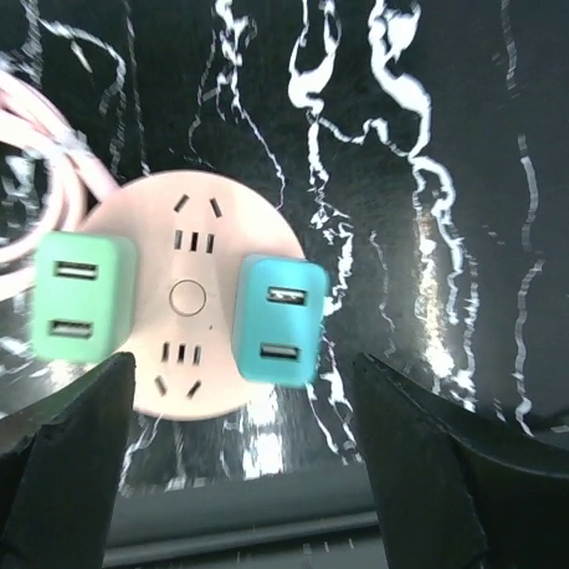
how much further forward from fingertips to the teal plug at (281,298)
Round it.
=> About 3 centimeters.
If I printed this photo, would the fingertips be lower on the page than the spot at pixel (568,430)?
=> No.
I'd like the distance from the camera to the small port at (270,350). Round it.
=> About 17 centimeters.
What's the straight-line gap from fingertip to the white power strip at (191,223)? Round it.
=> About 7 centimeters.
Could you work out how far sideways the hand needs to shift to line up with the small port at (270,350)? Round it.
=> Right: 1 centimeter.
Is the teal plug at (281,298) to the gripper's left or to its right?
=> Right.
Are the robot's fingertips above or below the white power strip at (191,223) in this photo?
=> The robot's fingertips appear below the white power strip at (191,223) in the photo.
